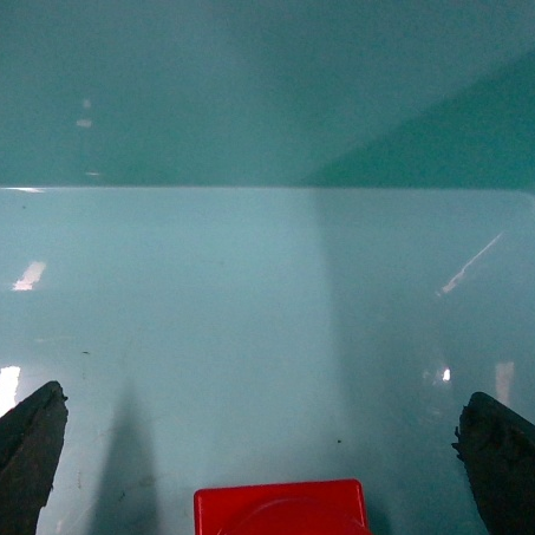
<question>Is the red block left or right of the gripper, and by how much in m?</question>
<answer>0.002 right</answer>
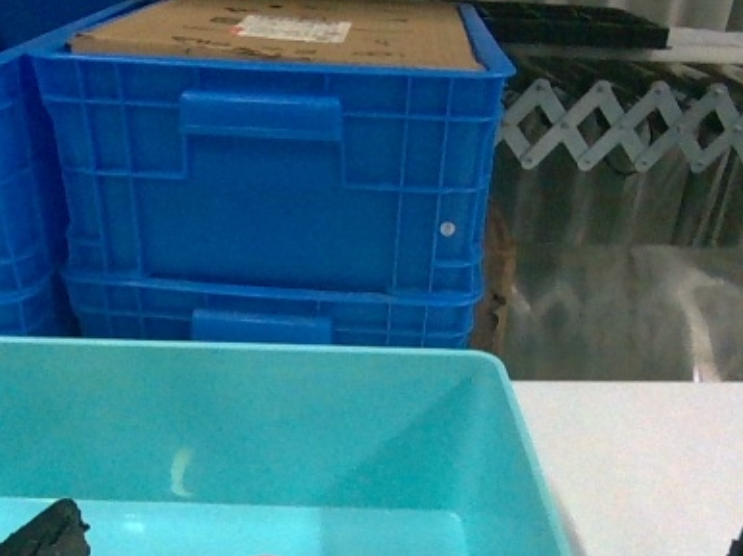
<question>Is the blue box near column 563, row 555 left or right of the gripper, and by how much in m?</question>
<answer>0.067 right</answer>
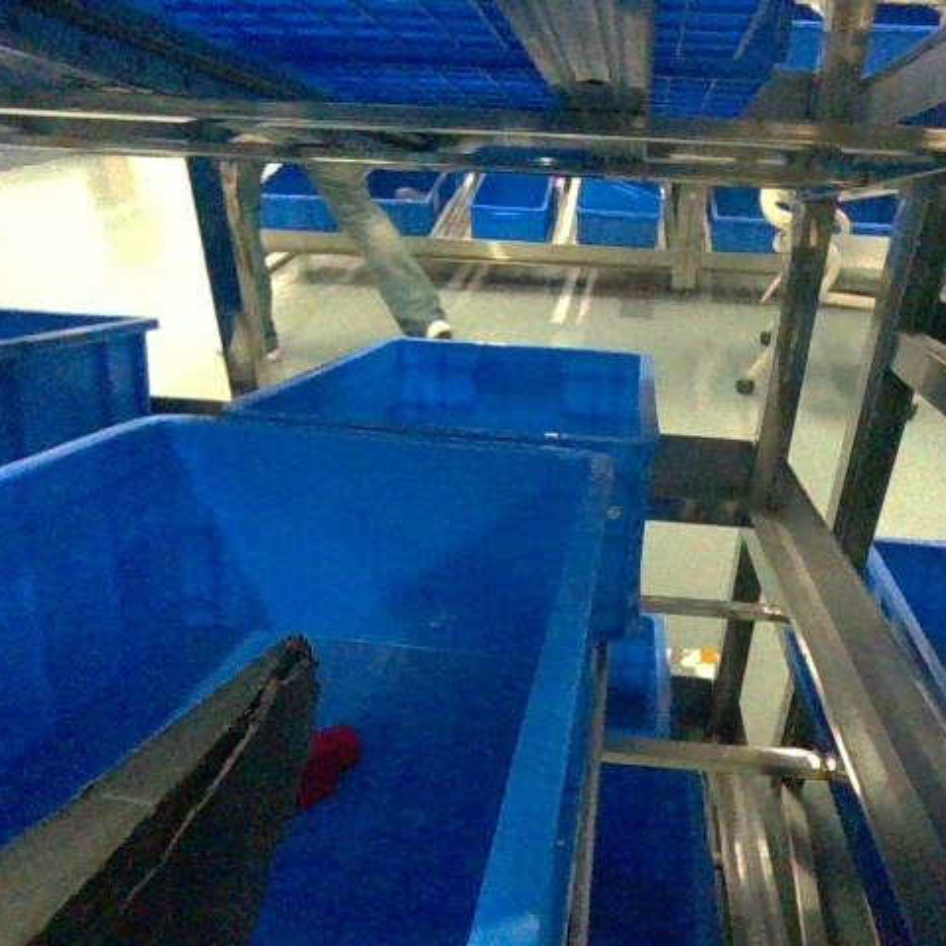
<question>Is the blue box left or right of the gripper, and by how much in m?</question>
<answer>0.015 left</answer>
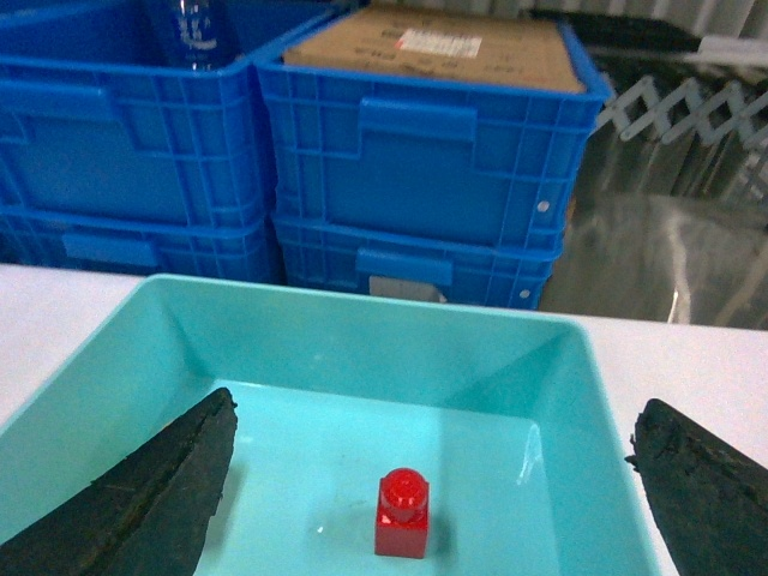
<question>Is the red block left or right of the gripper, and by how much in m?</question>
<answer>0.004 left</answer>
